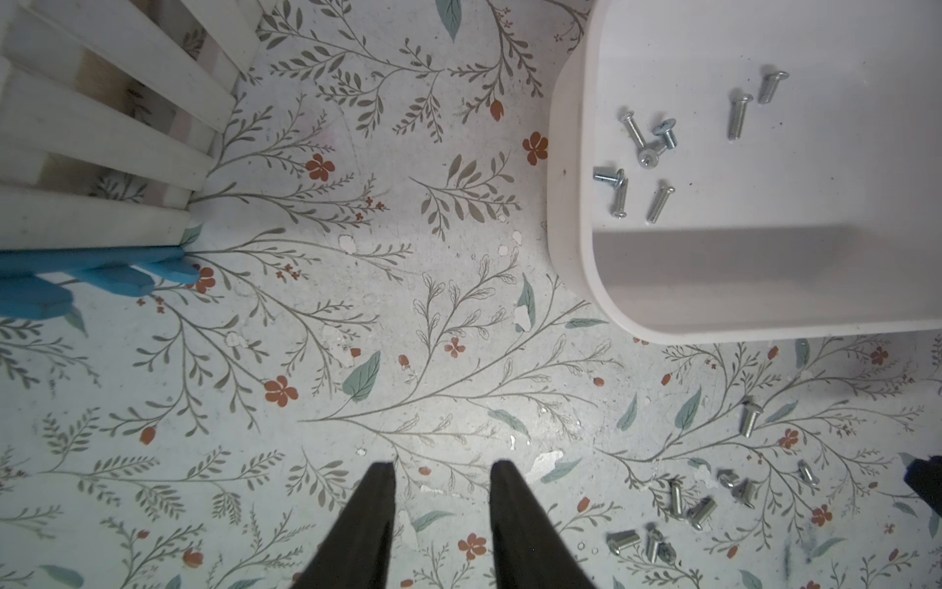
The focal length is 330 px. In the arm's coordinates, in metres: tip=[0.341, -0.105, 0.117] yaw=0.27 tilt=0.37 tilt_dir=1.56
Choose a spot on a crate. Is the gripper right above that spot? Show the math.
Crate: pixel (102, 127)
Spot straight below the gripper: (433, 355)
Gap right in the picture ≈ -0.116 m
Gap up in the picture ≈ 0.102 m
Picture right, in the arm's axes = (cos(yaw), sin(yaw)) = (cos(0.27), sin(0.27)) = (0.964, 0.267)
Picture up, in the arm's axes = (-sin(yaw), cos(yaw)) = (-0.267, 0.964)
Move = gap right × picture right + gap up × picture up = -0.116 × (0.964, 0.267) + 0.102 × (-0.267, 0.964) = (-0.139, 0.067) m
Target = tip + move = (0.341, -0.105) + (-0.139, 0.067) = (0.202, -0.038) m
Distance to move = √((-0.139)² + 0.067²) = 0.154 m
Lined up (within 0.02 m)? 0.154 ≥ 0.02, so no
